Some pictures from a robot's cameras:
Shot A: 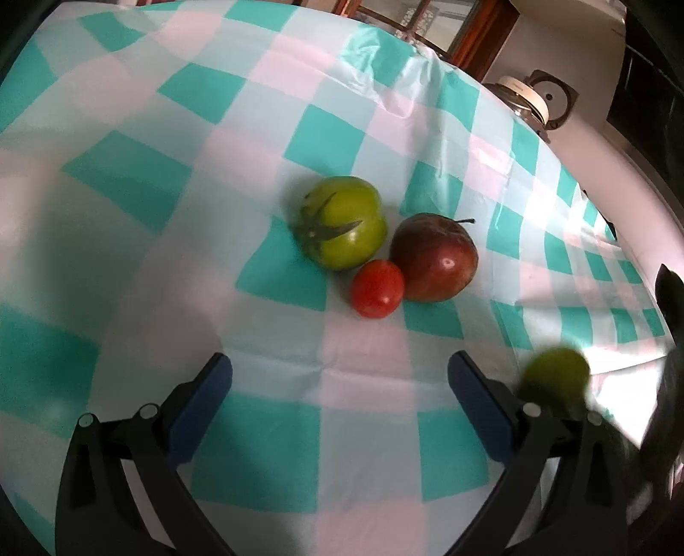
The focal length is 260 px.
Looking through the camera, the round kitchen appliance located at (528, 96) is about 541 millimeters away.
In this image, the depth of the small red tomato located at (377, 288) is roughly 148 millimeters.
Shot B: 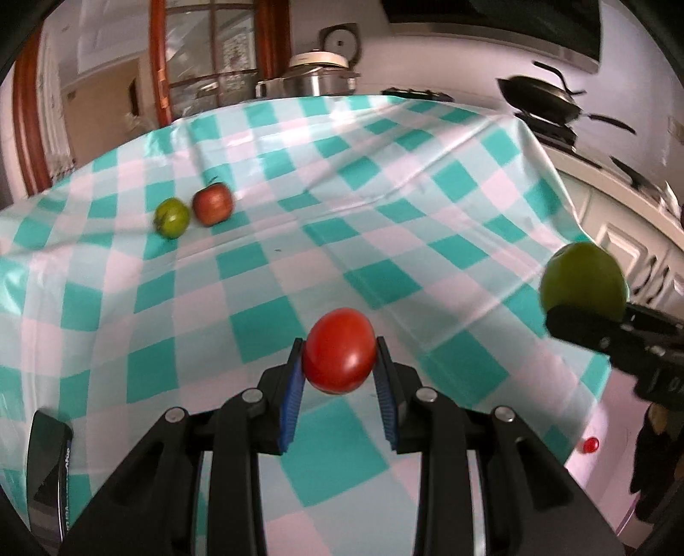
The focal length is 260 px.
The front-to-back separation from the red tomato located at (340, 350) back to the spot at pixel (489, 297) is 127 millimeters.
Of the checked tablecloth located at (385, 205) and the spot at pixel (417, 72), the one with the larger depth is the spot at pixel (417, 72).
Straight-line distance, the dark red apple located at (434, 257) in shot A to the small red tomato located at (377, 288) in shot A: 41 millimeters.
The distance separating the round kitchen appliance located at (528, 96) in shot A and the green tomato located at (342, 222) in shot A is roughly 948 millimeters.
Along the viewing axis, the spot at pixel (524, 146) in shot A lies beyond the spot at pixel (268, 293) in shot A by 73 millimeters.
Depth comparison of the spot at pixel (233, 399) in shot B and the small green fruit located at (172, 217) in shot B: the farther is the small green fruit located at (172, 217) in shot B.
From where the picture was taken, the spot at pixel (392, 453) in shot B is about 130 millimeters away.
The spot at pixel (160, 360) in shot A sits 98 millimeters from the camera.
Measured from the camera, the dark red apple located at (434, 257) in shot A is 153 millimeters away.
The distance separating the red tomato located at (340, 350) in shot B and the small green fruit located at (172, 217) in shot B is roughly 338 millimeters.
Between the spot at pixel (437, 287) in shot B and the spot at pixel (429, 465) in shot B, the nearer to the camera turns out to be the spot at pixel (429, 465) in shot B.
